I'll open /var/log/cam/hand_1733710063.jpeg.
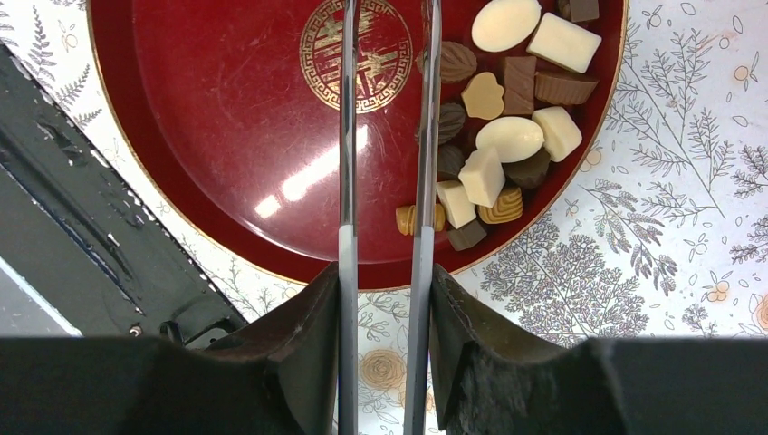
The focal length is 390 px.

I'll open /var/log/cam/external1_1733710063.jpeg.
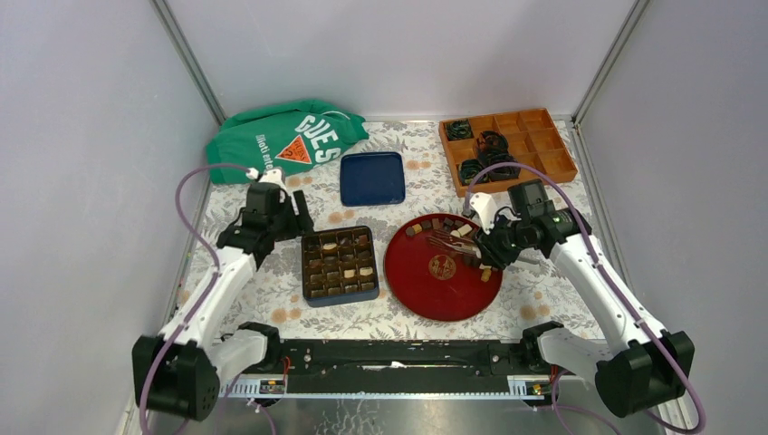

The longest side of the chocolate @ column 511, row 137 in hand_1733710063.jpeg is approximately 4.1 centimeters.
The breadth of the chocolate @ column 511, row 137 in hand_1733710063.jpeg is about 2.7 centimeters.
